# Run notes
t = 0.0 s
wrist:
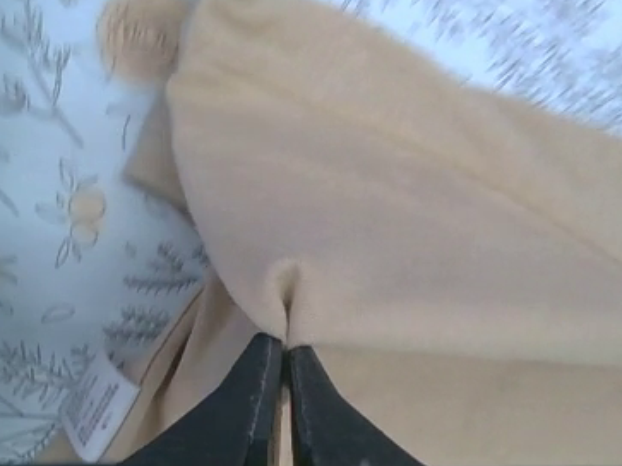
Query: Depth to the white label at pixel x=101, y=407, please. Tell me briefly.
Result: Roughly 8 inches.
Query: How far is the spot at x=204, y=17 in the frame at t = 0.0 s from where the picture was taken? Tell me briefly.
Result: Its depth is about 9 inches.
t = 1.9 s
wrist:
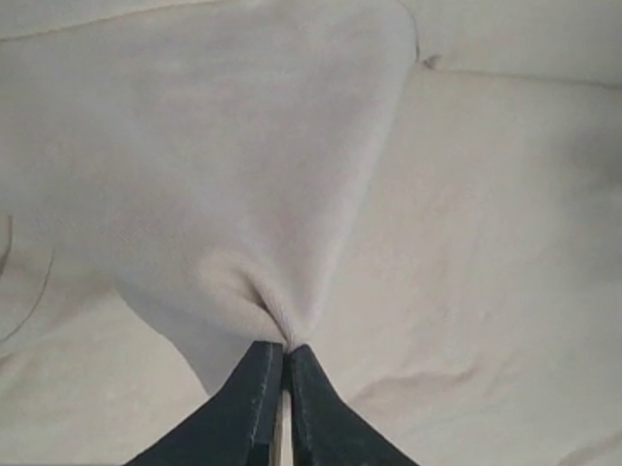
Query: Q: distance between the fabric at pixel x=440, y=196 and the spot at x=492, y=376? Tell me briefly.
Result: roughly 5 inches
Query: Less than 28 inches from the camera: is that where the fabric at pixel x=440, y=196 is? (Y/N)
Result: Y
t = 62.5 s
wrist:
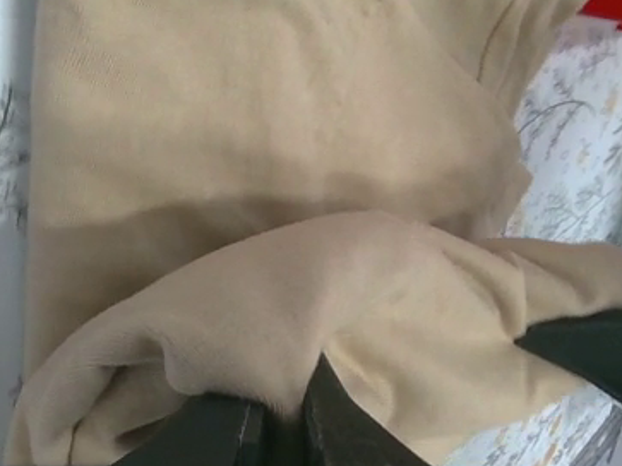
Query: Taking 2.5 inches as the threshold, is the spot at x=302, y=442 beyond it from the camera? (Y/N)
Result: Y
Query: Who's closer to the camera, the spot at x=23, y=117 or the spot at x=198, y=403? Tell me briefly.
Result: The spot at x=198, y=403 is nearer the lens.
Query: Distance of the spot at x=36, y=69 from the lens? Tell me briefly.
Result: 5 inches from the camera.
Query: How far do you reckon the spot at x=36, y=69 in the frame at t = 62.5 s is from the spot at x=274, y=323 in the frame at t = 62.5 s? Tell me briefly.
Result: I get 3 inches.
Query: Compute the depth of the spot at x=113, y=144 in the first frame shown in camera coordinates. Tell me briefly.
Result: Maybe 9 inches.
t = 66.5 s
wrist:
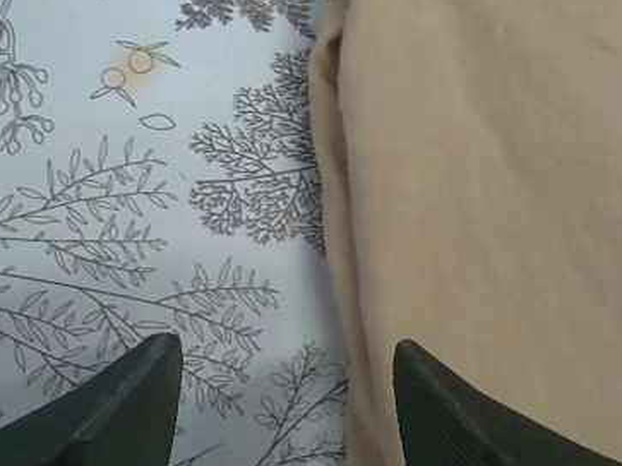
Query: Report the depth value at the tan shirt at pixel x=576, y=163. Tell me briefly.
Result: The camera is 7 inches from the tan shirt at pixel x=576, y=163.
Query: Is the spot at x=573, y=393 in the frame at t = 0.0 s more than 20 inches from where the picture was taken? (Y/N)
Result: N
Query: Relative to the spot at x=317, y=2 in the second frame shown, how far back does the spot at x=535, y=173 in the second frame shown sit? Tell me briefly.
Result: Roughly 3 inches.
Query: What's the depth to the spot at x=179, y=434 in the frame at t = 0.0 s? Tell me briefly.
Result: That's 3 inches.
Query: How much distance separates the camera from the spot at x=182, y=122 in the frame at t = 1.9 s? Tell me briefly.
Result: Maybe 10 inches.
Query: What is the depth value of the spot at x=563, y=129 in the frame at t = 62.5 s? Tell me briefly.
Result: About 15 inches from the camera.
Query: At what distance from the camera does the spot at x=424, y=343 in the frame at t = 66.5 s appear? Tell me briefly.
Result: Somewhere near 7 inches.
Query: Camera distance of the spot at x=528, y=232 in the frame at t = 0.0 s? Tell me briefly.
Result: 9 inches, roughly.
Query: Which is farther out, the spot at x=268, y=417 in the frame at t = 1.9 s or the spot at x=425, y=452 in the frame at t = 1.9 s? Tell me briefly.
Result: The spot at x=425, y=452 in the frame at t = 1.9 s lies farther out.
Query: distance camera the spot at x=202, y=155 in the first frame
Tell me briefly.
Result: I'd say 9 inches.
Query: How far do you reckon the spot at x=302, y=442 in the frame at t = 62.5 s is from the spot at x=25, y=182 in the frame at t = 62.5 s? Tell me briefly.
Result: My estimate is 3 inches.
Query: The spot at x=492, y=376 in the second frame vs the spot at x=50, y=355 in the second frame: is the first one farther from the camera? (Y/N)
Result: Y
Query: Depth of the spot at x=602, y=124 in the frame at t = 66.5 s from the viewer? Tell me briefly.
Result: 8 inches from the camera.
